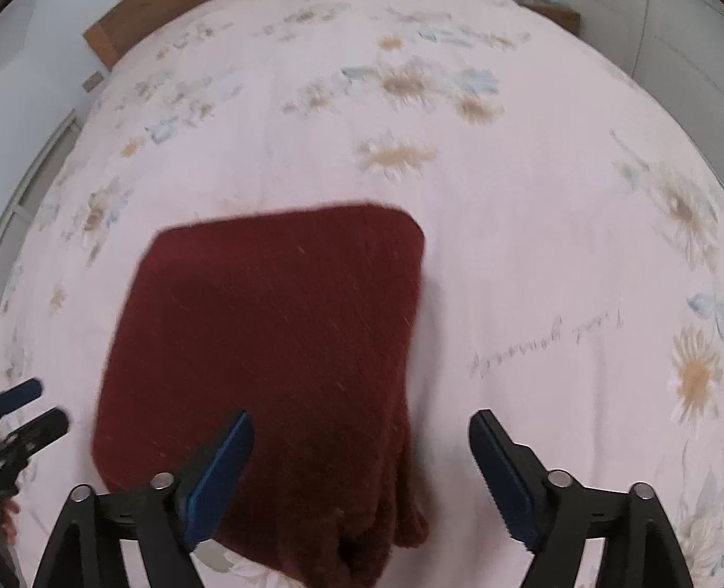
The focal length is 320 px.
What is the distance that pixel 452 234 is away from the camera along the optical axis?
0.247 metres

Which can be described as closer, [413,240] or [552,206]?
[413,240]

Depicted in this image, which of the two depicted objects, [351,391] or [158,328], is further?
[158,328]

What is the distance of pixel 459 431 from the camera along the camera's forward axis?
0.620 feet

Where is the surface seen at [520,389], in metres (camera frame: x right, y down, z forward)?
(0.107, 0.063, 0.191)

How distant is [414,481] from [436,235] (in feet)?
0.601

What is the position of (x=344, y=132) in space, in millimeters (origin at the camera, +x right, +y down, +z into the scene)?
(-19, -183, 331)

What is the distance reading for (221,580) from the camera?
16.7 centimetres

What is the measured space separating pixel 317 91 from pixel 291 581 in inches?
21.97

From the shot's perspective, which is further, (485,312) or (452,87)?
(452,87)

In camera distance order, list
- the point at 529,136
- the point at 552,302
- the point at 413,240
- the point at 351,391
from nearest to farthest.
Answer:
1. the point at 351,391
2. the point at 413,240
3. the point at 552,302
4. the point at 529,136

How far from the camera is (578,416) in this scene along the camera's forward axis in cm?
17.3

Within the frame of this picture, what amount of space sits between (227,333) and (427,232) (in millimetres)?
168

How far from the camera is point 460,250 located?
0.240 metres

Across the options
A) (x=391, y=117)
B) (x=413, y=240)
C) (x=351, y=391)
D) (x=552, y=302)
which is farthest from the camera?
(x=391, y=117)

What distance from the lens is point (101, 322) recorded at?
0.996 feet

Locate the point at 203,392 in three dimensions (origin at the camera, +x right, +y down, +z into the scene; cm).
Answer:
(-9.4, 5.6, 16.7)

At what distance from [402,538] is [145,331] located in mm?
220

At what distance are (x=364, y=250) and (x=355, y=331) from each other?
50 mm

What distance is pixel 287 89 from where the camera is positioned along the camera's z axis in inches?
16.57

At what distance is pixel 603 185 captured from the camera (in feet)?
0.786

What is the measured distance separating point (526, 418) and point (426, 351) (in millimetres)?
84

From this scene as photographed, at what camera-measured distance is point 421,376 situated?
209 mm
